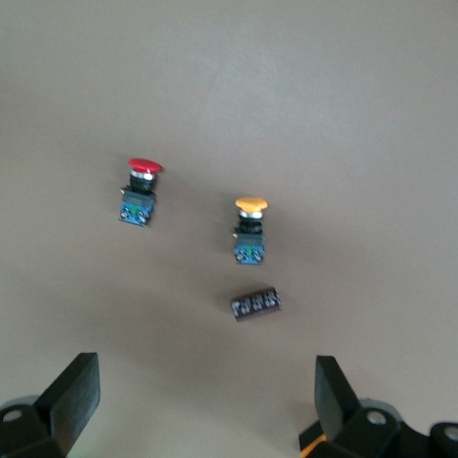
After a horizontal flip of the image, would the orange-yellow-capped button at (248,204) sit on the right side of the red-capped button at (142,166)?
No.

If the red-capped button at (142,166) slid into the orange-yellow-capped button at (248,204), which way would the orange-yellow-capped button at (248,204) get knocked from the camera's view, left or right?
Right.

